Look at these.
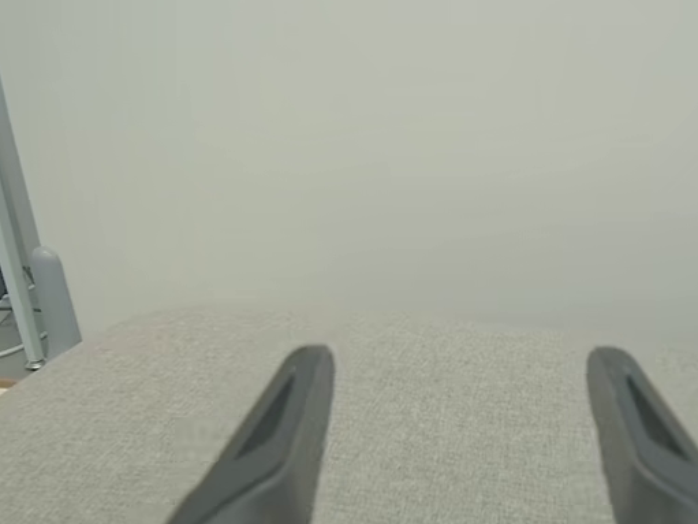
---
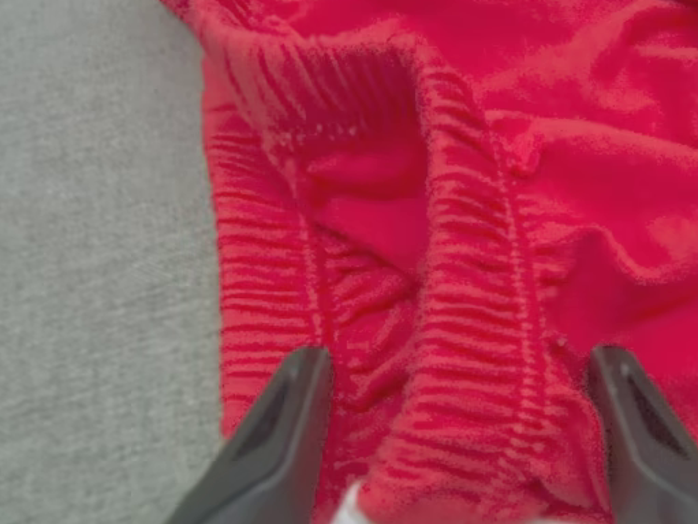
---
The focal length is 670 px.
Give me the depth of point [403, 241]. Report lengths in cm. approx. 12.4cm
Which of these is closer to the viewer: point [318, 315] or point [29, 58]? point [318, 315]
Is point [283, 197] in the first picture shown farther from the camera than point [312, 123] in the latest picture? yes
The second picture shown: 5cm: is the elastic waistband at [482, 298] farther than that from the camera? yes
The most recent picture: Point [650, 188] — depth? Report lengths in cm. approx. 10.5cm
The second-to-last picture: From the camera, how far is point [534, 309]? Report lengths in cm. approx. 74.9cm
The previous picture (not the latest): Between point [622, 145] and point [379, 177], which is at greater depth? point [379, 177]
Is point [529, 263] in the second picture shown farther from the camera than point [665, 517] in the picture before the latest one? yes
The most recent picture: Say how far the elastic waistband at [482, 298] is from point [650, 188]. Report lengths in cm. approx. 3.6cm
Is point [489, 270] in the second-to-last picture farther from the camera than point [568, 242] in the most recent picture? yes
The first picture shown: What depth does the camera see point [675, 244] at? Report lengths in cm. approx. 66.0cm
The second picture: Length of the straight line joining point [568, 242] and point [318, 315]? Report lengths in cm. approx. 4.6cm
